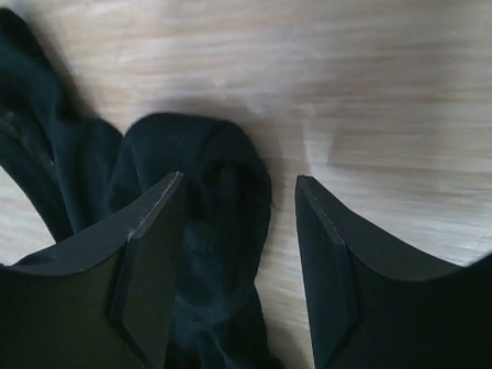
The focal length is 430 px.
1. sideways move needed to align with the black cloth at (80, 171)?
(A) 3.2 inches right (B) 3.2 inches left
B
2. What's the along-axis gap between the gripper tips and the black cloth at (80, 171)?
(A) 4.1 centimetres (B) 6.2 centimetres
A
